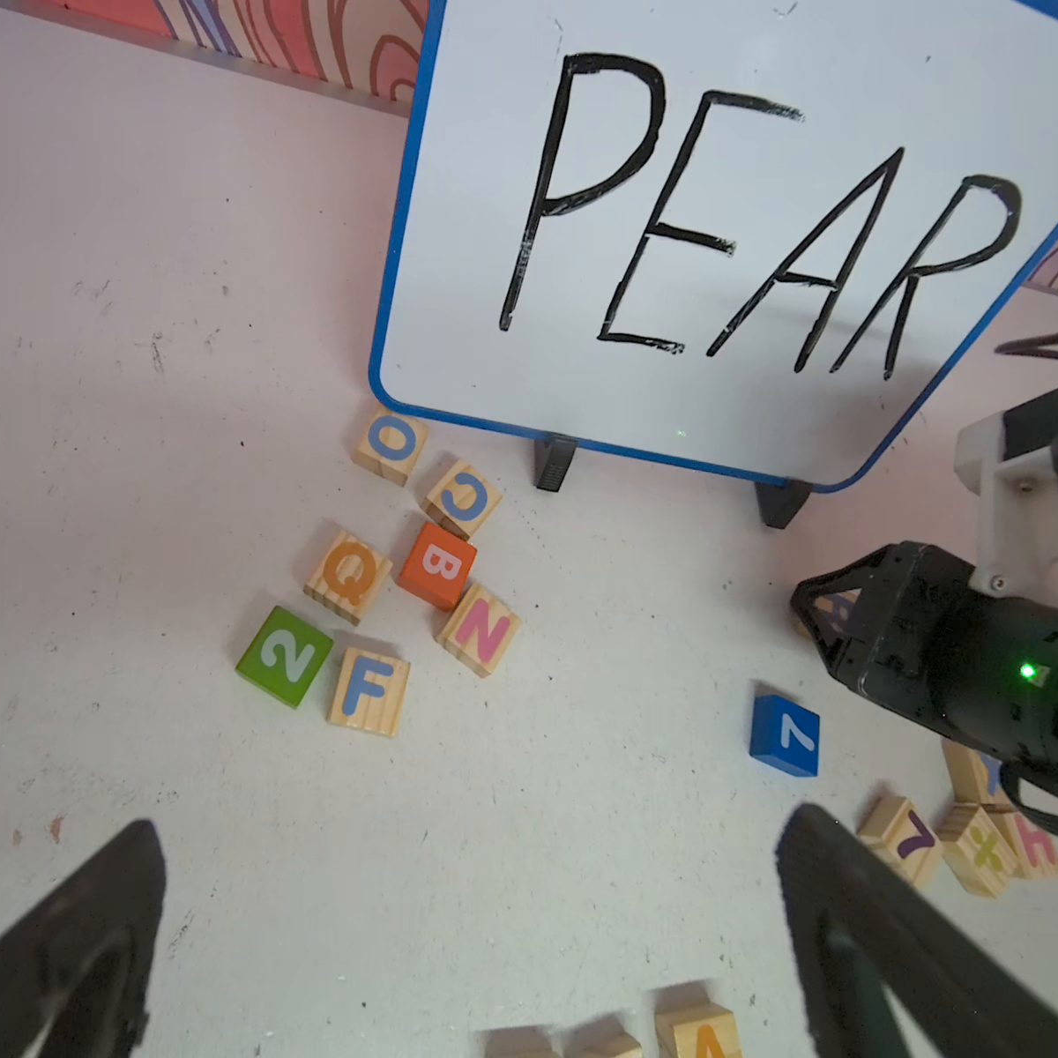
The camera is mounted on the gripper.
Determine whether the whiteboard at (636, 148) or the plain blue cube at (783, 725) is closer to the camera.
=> the whiteboard
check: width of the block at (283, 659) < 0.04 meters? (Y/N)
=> Y
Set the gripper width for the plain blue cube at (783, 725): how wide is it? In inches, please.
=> 1.3 inches
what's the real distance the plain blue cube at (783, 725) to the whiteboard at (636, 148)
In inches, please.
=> 10.4 inches
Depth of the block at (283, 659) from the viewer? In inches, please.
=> 9.8 inches
